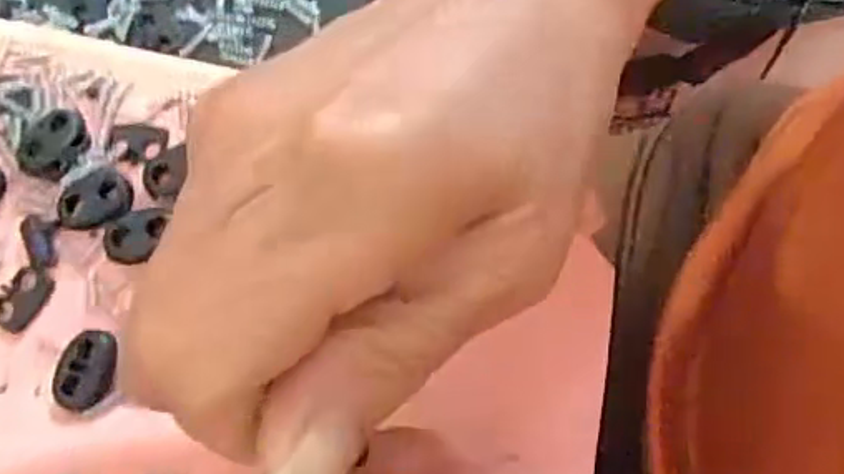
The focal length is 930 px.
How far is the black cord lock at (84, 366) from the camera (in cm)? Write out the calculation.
Edge pixels: (85, 330), (85, 413)
Real size ≈ 2.2 cm
Size in the image = 413 - 330 = 83 px
Depth = focal length · real size / size in the image = 930 · 2.2 / 83 = 24.7 cm
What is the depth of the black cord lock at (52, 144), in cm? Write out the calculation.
Edge pixels: (18, 144), (88, 144)
Real size ≈ 2.1 cm
Size in the image = 88 - 18 = 70 px
Depth = focal length · real size / size in the image = 930 · 2.1 / 70 = 27.9 cm
